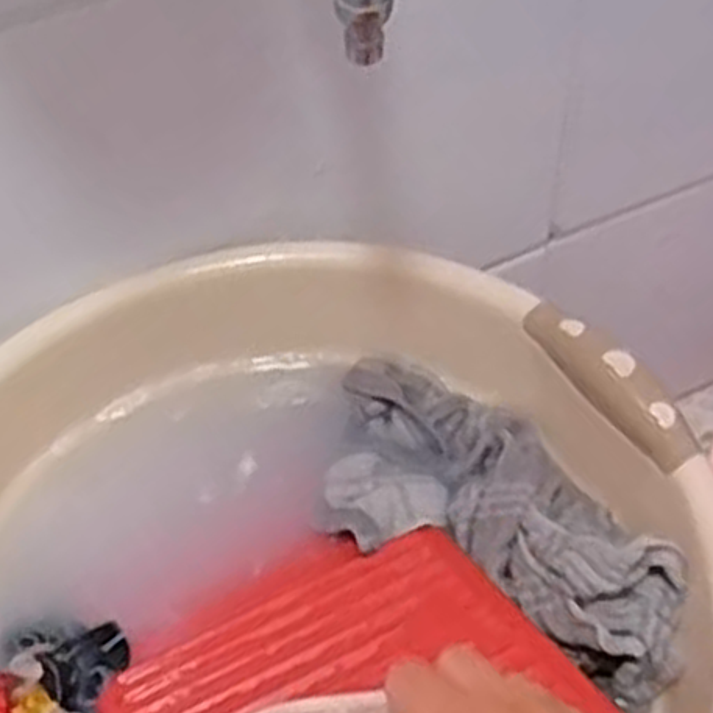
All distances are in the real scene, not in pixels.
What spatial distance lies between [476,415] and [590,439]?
7.3 cm

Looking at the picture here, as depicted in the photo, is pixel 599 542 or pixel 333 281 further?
pixel 333 281

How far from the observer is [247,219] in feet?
2.098

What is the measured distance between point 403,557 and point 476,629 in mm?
77

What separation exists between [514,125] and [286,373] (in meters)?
0.236

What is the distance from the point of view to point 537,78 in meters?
0.726

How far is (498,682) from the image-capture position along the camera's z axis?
40.6cm

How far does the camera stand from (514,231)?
0.817 meters

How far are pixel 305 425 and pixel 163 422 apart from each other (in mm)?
85

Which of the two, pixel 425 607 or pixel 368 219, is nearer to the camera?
pixel 425 607

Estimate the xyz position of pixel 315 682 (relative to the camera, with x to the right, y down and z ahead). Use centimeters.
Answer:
(-1.9, 15.1, 52.8)

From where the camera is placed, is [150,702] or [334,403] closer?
[150,702]

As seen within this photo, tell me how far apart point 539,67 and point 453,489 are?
0.921 ft

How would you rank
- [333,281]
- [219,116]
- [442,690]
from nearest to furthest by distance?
[442,690] < [219,116] < [333,281]

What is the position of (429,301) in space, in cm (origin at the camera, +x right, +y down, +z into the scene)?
(4.2, -3.1, 64.3)

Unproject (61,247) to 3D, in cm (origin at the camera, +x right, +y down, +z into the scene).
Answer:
(-16.8, -6.2, 63.1)

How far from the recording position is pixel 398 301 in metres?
0.653

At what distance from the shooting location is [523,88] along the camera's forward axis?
732 mm

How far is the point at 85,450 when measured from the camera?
654 millimetres

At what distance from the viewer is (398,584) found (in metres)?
0.570

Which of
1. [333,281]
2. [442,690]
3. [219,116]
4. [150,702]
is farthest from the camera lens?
[333,281]

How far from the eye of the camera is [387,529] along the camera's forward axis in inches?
23.65

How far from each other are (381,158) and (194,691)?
0.330 meters
